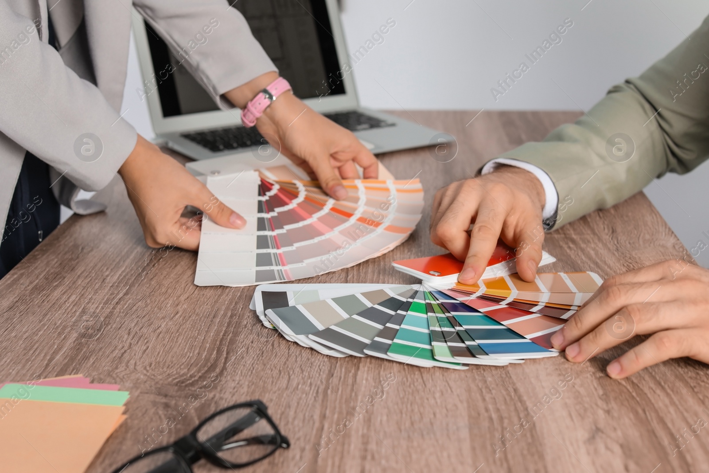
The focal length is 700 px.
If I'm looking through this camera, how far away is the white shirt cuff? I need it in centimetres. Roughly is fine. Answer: around 71 cm
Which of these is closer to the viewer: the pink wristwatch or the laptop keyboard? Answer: the pink wristwatch
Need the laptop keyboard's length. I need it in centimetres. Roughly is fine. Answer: around 28 cm
